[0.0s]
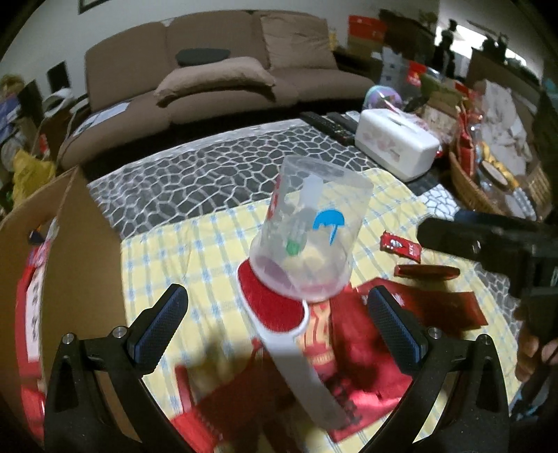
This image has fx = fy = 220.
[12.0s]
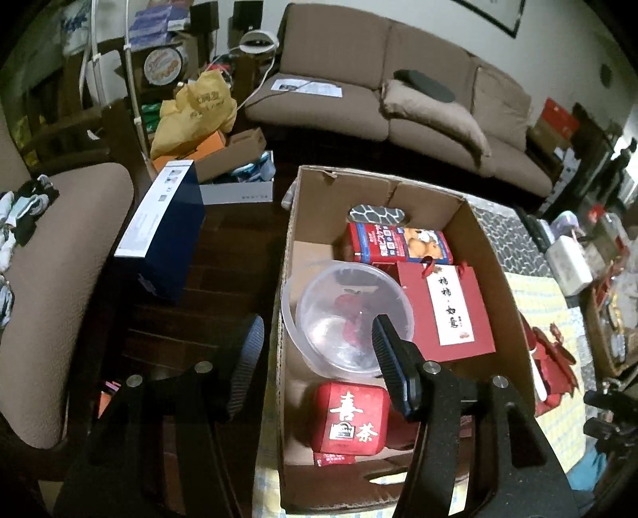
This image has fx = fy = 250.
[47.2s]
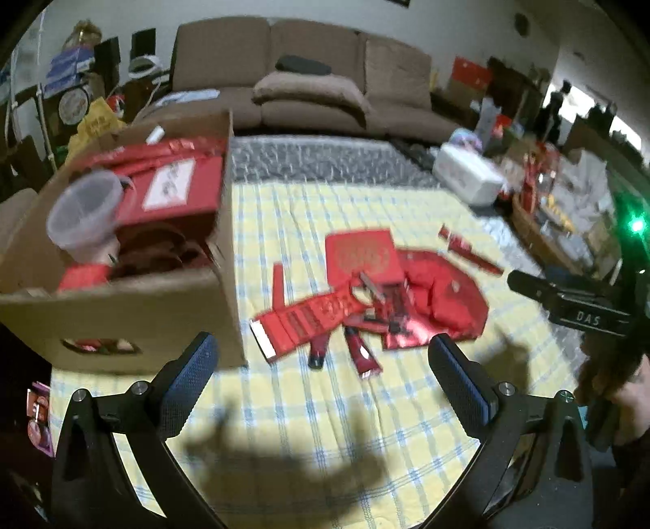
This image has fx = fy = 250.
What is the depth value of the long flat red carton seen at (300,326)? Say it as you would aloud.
twenty-five centimetres

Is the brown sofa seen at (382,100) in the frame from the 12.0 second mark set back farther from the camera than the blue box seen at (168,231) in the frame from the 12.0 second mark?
yes

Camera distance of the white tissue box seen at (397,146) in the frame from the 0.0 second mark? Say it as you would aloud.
thirty-five centimetres

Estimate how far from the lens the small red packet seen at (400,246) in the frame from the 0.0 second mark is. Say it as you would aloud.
twenty-seven centimetres

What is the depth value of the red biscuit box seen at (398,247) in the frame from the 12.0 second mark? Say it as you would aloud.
thirty-two centimetres

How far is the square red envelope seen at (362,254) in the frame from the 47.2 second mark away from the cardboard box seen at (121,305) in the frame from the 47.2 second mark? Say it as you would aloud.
twenty-eight centimetres

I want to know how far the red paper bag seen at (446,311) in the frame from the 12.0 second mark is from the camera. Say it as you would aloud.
twenty-four centimetres

